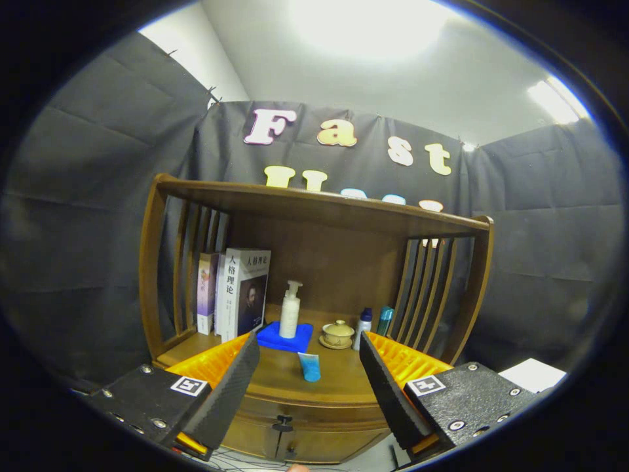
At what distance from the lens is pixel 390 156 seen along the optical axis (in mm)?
1151

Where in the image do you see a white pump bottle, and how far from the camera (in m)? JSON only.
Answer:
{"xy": [289, 310], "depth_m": 0.494}

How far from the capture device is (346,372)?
0.37 meters

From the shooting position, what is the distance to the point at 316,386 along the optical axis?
0.31 m

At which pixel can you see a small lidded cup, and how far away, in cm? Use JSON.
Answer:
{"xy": [338, 333], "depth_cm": 47.1}

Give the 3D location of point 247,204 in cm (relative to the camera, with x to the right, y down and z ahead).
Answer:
(-12.5, -6.9, 38.7)

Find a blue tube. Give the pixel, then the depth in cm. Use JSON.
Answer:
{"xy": [310, 366], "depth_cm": 34.9}

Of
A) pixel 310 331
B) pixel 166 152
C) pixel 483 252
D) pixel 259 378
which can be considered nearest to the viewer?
pixel 483 252

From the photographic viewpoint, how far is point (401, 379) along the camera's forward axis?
75mm

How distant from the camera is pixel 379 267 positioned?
606 mm

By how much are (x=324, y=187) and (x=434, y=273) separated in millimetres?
826

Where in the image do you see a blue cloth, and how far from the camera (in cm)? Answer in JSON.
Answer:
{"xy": [300, 340], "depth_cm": 47.6}

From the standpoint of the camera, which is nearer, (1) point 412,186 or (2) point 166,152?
(2) point 166,152

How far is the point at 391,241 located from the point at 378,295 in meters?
0.19

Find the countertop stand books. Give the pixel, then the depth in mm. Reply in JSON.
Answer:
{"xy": [236, 292], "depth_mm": 398}

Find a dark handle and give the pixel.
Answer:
(283, 426)

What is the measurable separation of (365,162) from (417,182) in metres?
0.33

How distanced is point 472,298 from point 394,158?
3.684ft

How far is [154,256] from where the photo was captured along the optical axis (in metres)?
0.28

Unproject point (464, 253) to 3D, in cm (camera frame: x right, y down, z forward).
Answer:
(83.9, 10.1, 98.7)

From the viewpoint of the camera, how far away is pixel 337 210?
0.33 meters

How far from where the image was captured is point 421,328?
396 mm

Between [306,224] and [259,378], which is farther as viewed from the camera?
[306,224]
